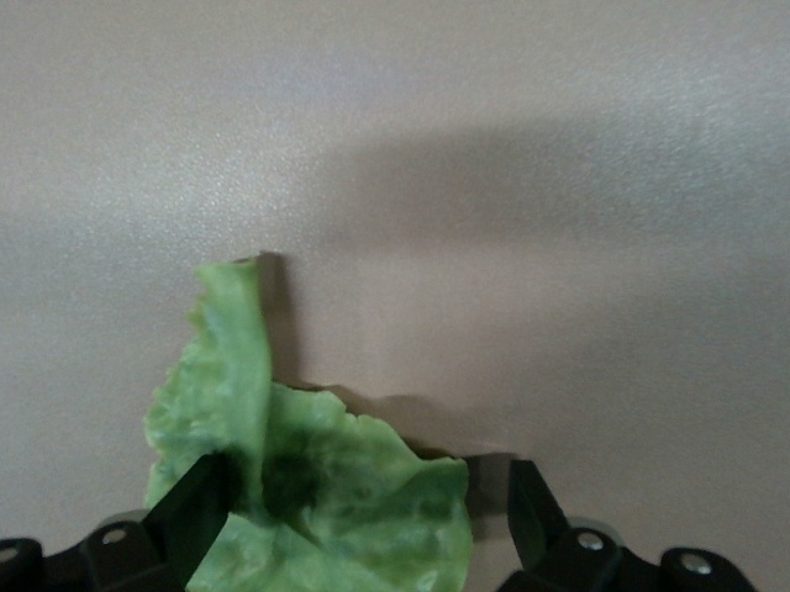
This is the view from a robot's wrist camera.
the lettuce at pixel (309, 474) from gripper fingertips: 3 centimetres
